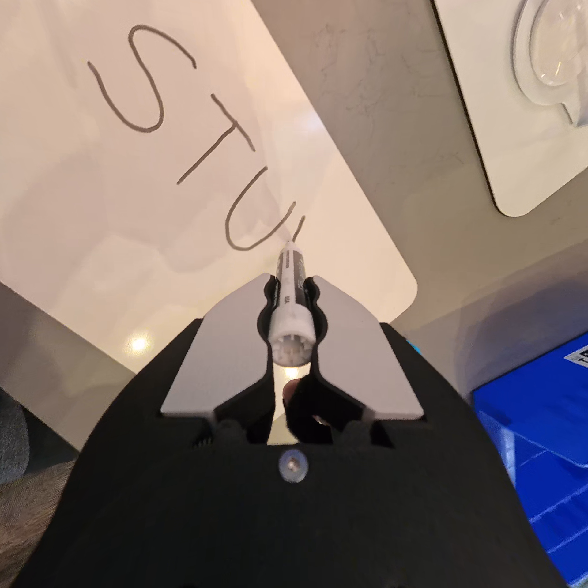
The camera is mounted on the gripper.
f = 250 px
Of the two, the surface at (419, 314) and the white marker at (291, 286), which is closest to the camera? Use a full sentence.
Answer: Of the surface at (419, 314) and the white marker at (291, 286), the one in front from the camera's view is the white marker at (291, 286).
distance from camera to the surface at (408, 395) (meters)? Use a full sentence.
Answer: From the lens, the surface at (408, 395) is about 0.068 m away.
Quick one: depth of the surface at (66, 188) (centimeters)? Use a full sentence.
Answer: Relative to the camera, the surface at (66, 188) sits at a depth of 15.1 cm.
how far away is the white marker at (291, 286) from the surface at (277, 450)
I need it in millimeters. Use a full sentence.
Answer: The actual distance between the surface at (277, 450) and the white marker at (291, 286) is close to 69 mm.
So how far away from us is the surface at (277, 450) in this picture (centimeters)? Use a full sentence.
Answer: The camera is separated from the surface at (277, 450) by 5.2 cm.
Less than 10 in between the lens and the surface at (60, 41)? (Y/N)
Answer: Y
